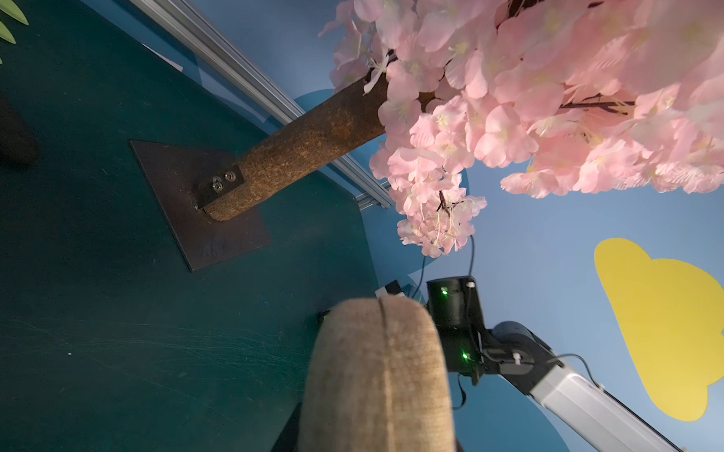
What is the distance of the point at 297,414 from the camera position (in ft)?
0.228

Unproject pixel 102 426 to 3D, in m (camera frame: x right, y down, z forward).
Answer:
(-0.192, 0.138, 0.188)

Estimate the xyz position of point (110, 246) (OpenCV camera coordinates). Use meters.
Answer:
(-0.221, 0.017, 0.238)

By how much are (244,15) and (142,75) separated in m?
0.139

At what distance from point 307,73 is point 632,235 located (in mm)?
721

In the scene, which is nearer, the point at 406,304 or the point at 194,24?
the point at 406,304

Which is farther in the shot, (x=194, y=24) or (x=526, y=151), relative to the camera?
(x=194, y=24)

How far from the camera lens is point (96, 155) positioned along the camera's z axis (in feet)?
0.844

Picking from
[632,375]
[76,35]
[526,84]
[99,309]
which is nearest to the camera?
[526,84]

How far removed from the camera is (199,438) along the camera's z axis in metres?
0.237

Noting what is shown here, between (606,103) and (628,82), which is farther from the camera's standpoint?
(606,103)

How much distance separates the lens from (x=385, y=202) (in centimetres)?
77.3

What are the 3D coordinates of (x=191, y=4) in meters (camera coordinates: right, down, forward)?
(-0.189, -0.228, 0.324)

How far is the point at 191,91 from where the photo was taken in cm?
39.0

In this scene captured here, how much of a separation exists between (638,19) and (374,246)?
666 millimetres

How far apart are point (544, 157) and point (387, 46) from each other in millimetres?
135

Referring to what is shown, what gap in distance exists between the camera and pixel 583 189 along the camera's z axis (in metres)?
0.208

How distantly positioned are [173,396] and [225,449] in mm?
75

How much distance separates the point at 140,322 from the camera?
0.234 metres

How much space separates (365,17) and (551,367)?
0.428m

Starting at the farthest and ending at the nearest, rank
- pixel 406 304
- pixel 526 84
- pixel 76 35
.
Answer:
1. pixel 76 35
2. pixel 526 84
3. pixel 406 304

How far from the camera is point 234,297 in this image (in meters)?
0.325

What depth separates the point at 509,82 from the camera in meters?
0.172
